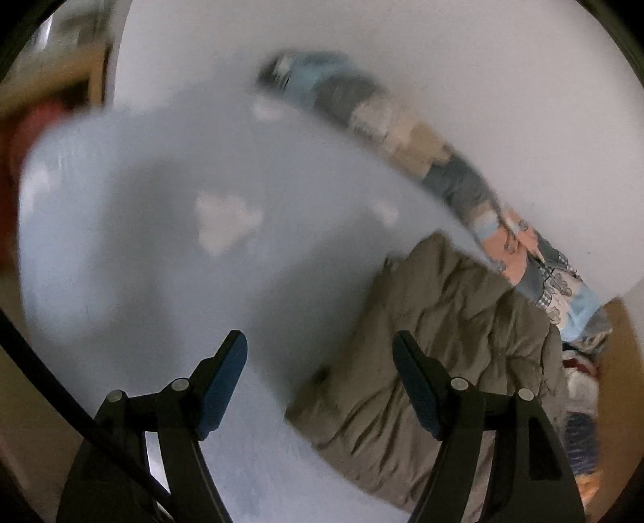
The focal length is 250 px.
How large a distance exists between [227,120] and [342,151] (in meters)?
0.28

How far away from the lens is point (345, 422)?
0.468 ft

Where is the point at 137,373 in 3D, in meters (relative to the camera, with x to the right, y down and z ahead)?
(-0.166, 0.095, 0.165)

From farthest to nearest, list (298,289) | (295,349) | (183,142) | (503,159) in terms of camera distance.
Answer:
(503,159) > (183,142) > (298,289) > (295,349)

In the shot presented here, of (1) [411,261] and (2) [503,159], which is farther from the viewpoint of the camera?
(2) [503,159]

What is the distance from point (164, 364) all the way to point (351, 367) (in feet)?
0.55

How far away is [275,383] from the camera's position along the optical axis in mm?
214

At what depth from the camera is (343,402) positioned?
0.15m

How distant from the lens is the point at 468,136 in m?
0.86

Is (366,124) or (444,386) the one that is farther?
(366,124)

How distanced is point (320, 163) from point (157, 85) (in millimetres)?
491

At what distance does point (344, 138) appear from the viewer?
0.61m

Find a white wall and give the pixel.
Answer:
(483,81)

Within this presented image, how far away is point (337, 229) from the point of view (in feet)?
1.22

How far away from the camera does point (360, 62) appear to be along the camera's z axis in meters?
0.90

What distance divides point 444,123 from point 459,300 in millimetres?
1038

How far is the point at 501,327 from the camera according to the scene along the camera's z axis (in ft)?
0.76

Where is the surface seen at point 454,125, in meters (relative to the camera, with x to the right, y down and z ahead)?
(0.612, -0.653, 0.868)

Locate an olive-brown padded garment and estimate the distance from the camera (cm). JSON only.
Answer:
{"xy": [443, 342], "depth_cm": 20.5}
